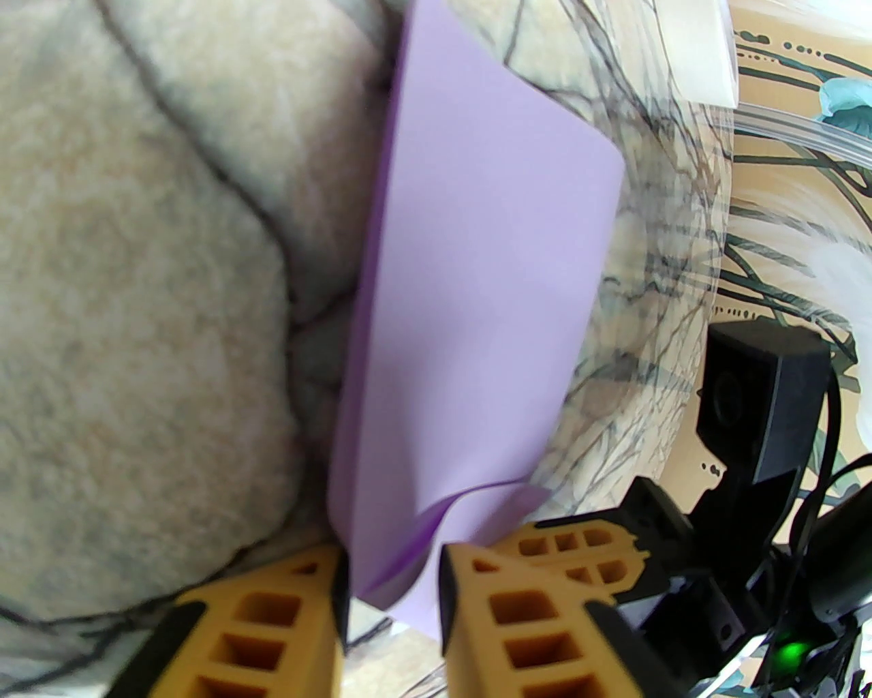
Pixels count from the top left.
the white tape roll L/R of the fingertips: Right.
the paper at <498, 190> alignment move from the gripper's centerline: 2.8 cm right and 6.8 cm up.
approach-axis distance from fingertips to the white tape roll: 12.7 cm.
